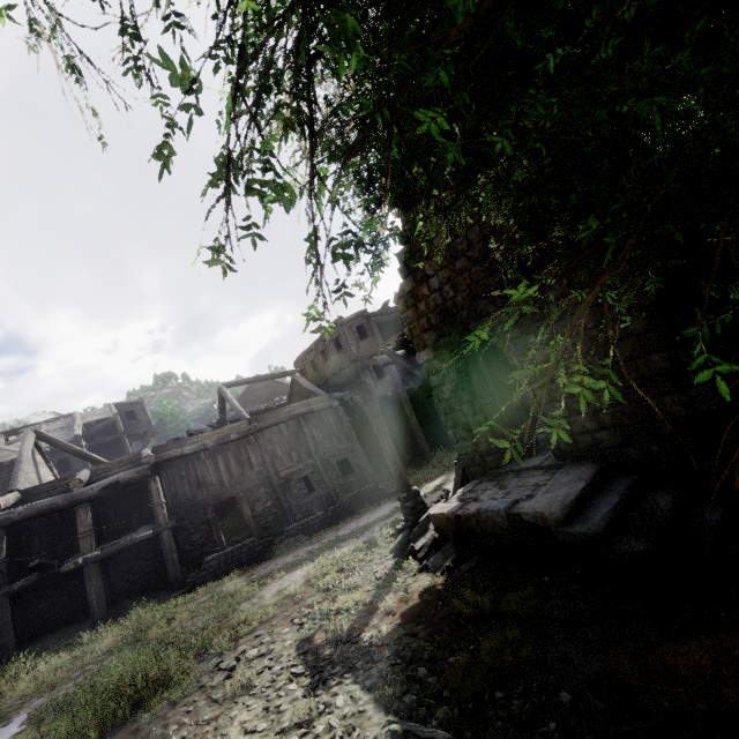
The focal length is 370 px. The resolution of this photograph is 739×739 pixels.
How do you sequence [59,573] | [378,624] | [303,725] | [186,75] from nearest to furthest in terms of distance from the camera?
1. [186,75]
2. [303,725]
3. [378,624]
4. [59,573]

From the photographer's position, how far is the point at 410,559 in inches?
348

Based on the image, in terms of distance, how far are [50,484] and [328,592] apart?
13000mm

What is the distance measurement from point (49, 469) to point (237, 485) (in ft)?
36.9

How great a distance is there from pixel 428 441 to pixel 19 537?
21565 mm

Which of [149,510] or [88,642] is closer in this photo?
[88,642]

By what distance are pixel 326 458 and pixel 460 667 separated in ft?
51.2

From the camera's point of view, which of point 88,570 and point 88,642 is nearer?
point 88,642

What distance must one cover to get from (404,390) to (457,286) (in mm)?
14930

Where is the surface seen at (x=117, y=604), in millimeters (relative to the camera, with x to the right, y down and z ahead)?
(-9271, 8635, 13578)

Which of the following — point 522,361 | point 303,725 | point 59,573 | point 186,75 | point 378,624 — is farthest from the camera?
point 59,573

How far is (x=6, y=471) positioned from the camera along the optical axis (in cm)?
2381

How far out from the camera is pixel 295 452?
19312 millimetres

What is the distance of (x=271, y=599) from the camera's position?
30.6 ft

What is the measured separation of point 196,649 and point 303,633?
8.99 feet

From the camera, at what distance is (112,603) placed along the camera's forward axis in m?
14.1

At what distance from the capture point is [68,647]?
10133 mm

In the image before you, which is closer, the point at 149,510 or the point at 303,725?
the point at 303,725

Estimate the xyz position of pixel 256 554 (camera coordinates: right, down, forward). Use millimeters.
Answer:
(-4220, 6947, 13852)

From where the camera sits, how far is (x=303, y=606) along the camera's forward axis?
8.45 metres

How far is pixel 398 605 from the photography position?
7.09 meters

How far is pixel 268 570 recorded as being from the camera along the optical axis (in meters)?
11.7

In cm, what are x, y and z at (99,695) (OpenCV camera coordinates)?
(-510, 617, 698)
